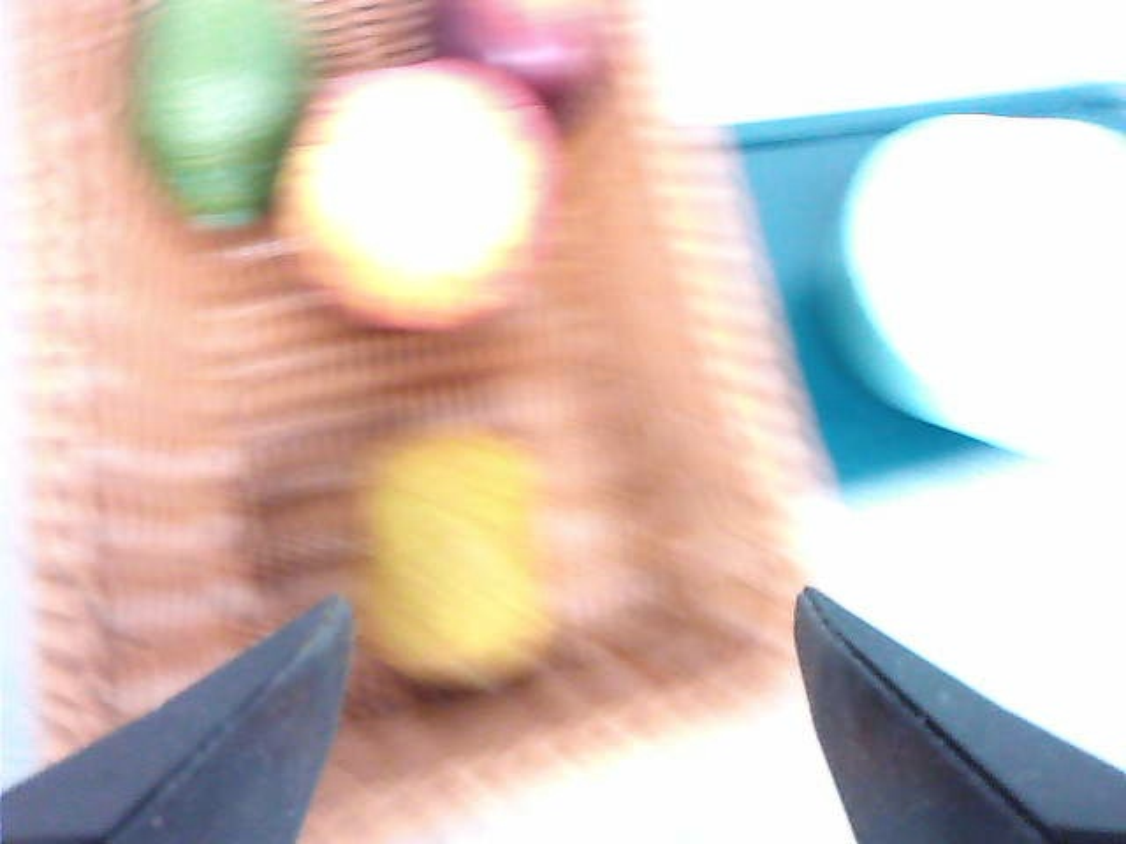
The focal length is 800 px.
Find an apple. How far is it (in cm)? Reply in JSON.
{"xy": [419, 166], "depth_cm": 23.1}
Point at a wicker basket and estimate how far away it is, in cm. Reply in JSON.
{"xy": [208, 396], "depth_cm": 26.5}
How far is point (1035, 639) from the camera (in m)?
0.308
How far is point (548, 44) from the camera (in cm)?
26.7
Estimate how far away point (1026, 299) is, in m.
0.316
